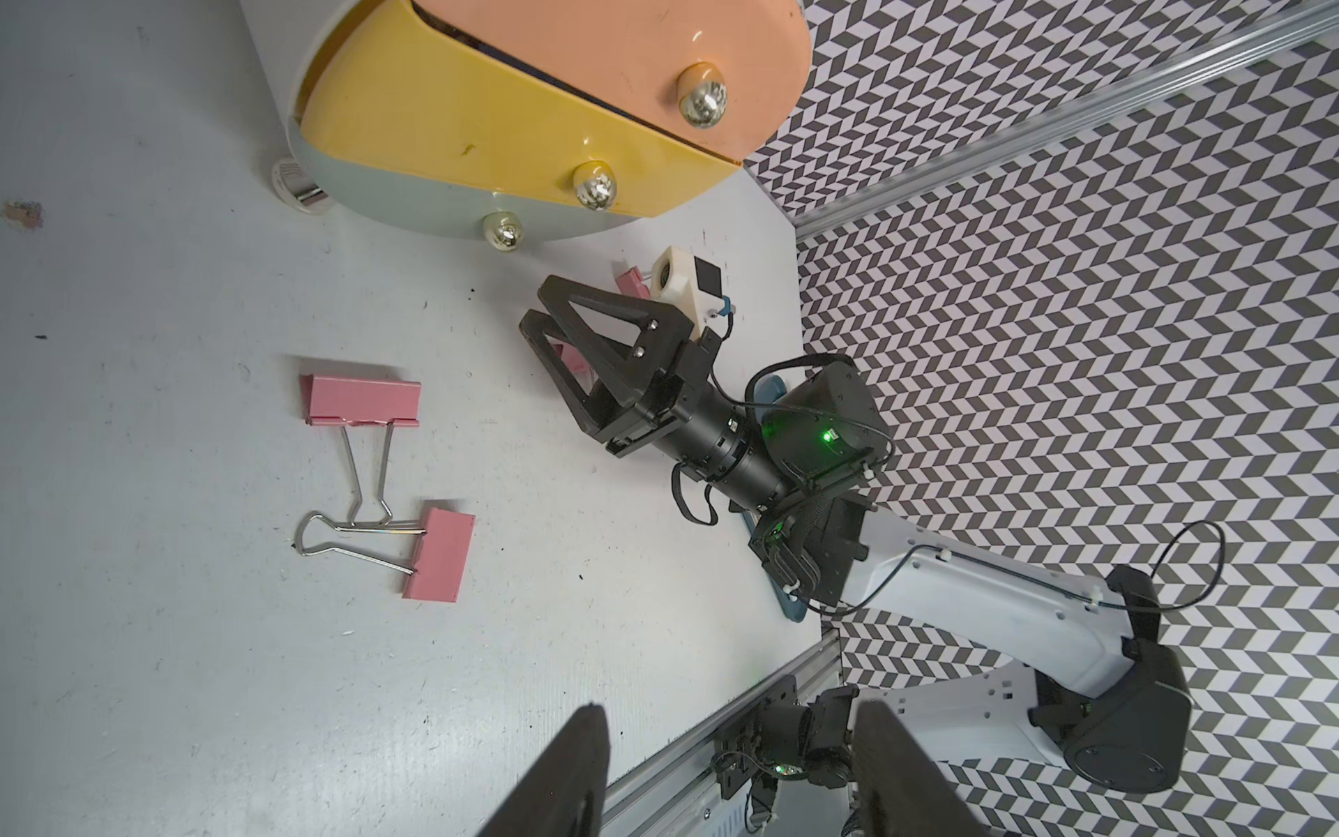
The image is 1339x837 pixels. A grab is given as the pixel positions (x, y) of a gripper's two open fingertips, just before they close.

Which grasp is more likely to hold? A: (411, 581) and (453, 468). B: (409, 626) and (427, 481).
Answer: B

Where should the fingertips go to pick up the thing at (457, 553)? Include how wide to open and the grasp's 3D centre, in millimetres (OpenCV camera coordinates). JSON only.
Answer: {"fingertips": [[414, 618], [438, 490]], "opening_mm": 73, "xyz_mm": [-176, 60, 289]}

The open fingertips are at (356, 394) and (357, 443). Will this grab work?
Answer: No

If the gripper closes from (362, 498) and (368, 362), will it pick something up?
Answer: Yes

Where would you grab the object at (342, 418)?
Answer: [[331, 355], [393, 498]]

